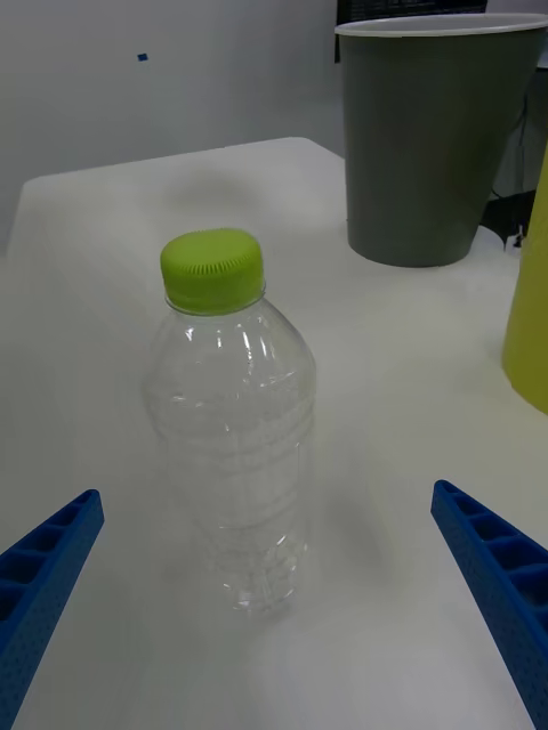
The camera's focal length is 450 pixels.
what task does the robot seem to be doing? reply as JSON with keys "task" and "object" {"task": "likely approaching to grasp", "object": "clear bottle with green cap"}
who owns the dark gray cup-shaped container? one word Unknown
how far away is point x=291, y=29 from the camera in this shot 162.3 centimeters
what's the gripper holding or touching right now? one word Nothing
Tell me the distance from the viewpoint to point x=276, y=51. 164.9 centimeters
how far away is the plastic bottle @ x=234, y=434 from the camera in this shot 14.7 centimeters
